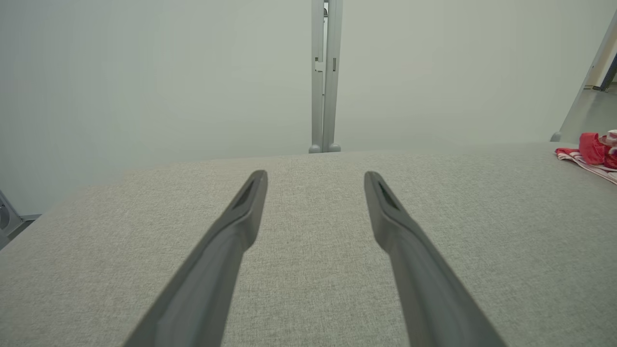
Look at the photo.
Prompt: How far apart are pixel <175, 136> and pixel <308, 180> in real space, point to point in inches? Round it. Reply in plain English.
Response: Between pixel <175, 136> and pixel <308, 180>, the distance is 20 in.

Prompt: Which is closer to the camera if you compare pixel <452, 148> and pixel <358, 72>? Reply in plain English.
Response: Of pixel <452, 148> and pixel <358, 72>, the one in front from the camera's view is pixel <452, 148>.

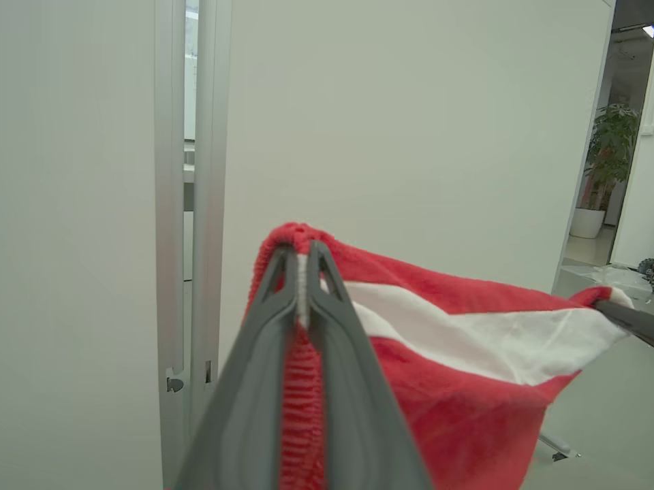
Prompt: How far apart are pixel <35, 333> and pixel <533, 33> in real space, point to point in inches? Round it. Reply in plain English.
Response: Between pixel <35, 333> and pixel <533, 33>, the distance is 36 in.

Prompt: Which is closer to the camera if you compare pixel <299, 129> and pixel <419, 222>? Reply in plain English.
Response: Of pixel <299, 129> and pixel <419, 222>, the one in front from the camera's view is pixel <299, 129>.

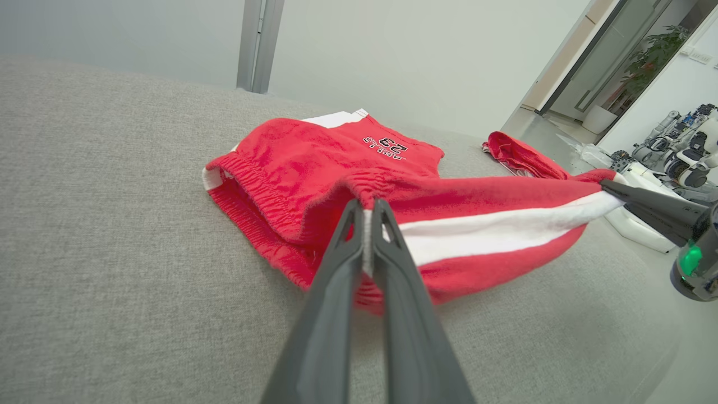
Prompt: How far apart are pixel <158, 220> and pixel <244, 87> in real space, point to point in inches? Round it. Reply in plain English.
Response: Between pixel <158, 220> and pixel <244, 87>, the distance is 23 in.

Prompt: Which is closer to the camera if you compare pixel <158, 220> and the garment @ <314, 168>? Reply in plain English.
Response: Of pixel <158, 220> and the garment @ <314, 168>, the one in front from the camera's view is pixel <158, 220>.

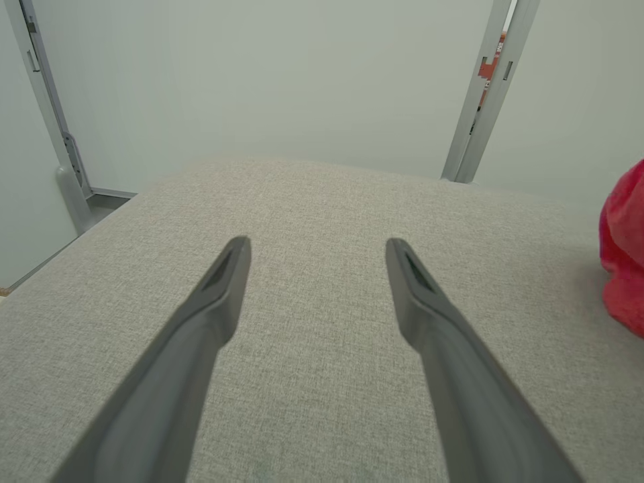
Prompt: How far apart are pixel <47, 364> and pixel <29, 215> in real space, point to point in inches? Round it. Reply in plain English.
Response: Between pixel <47, 364> and pixel <29, 215>, the distance is 23 in.

Prompt: Which is closer to the camera if you compare pixel <142, 212> and pixel <476, 278>? Reply in plain English.
Response: Of pixel <142, 212> and pixel <476, 278>, the one in front from the camera's view is pixel <476, 278>.

